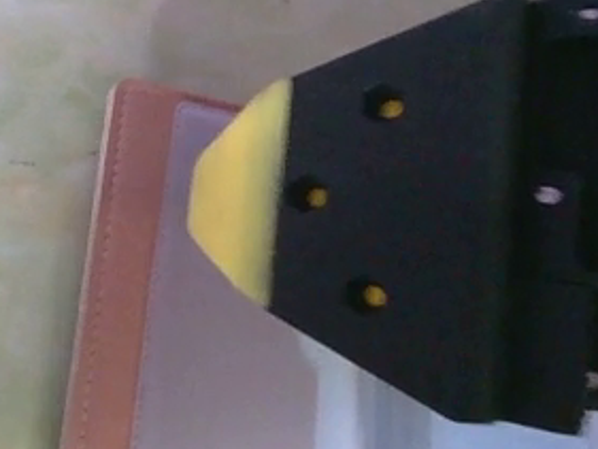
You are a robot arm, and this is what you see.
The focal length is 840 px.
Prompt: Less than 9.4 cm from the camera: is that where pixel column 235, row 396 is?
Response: no

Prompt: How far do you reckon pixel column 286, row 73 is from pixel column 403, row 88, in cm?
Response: 11.1 cm

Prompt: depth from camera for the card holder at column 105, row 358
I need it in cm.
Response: 19.0 cm

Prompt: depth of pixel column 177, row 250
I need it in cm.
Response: 20.2 cm

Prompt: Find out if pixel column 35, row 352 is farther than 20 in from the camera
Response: no

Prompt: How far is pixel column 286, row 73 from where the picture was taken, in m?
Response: 0.229 m

